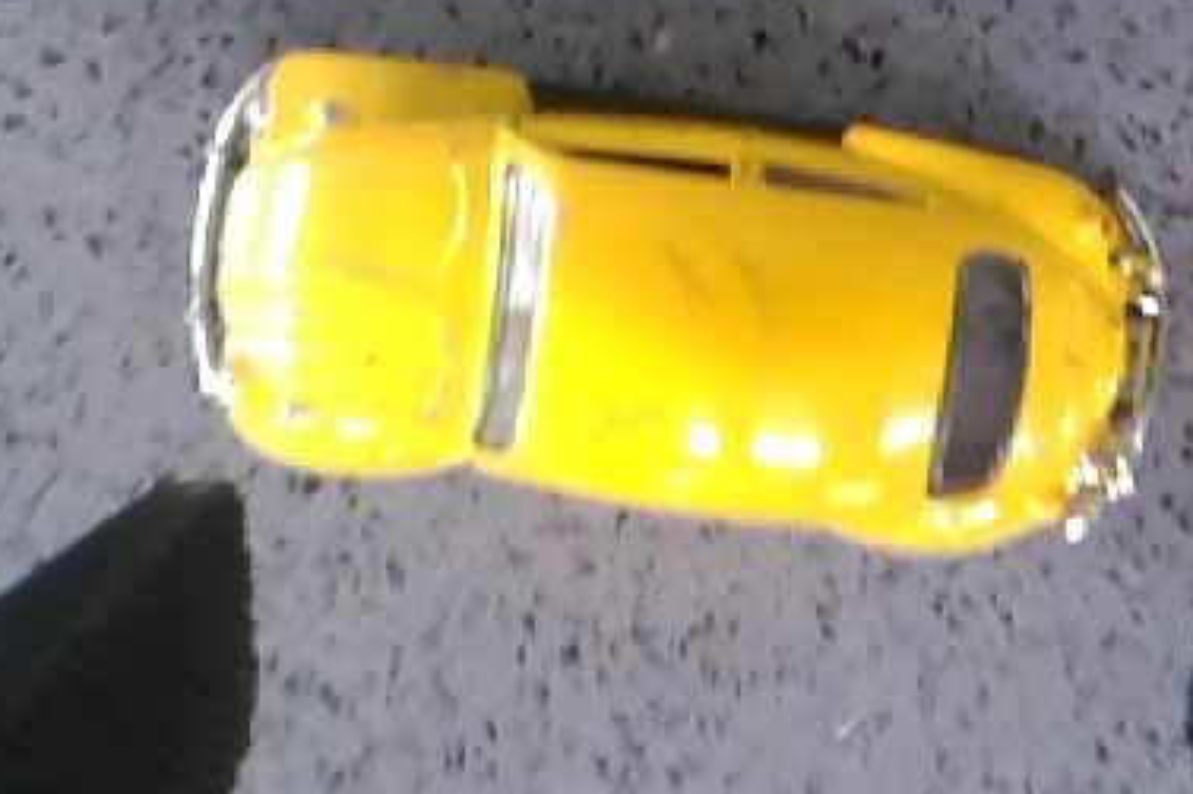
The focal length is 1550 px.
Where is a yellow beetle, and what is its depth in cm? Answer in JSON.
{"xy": [884, 336], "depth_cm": 16.6}
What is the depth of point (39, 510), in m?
0.202
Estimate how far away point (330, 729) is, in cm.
20.4
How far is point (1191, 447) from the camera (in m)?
0.201
